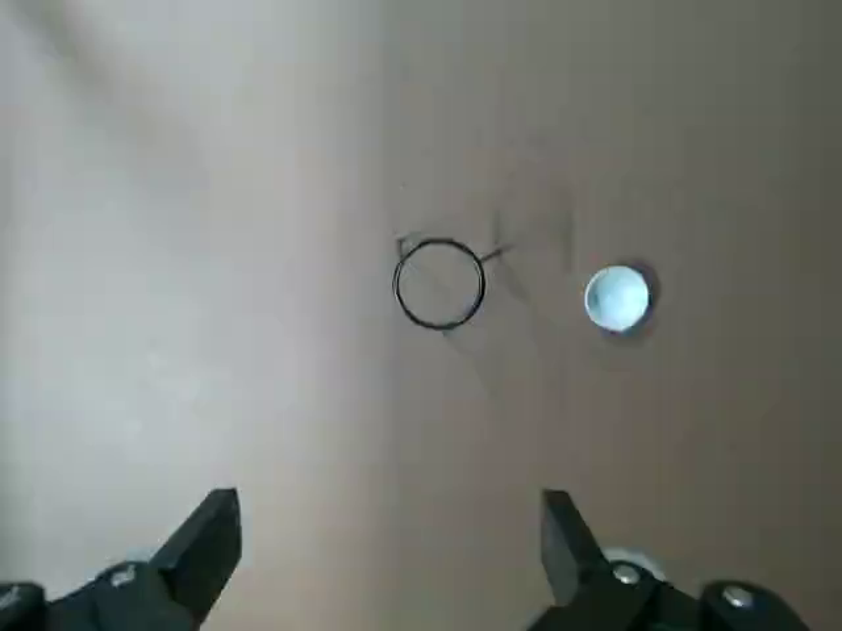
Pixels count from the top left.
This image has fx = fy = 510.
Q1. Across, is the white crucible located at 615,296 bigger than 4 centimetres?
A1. yes

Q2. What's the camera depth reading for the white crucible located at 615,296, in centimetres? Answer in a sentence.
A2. It's roughly 55.0 centimetres from the lens.

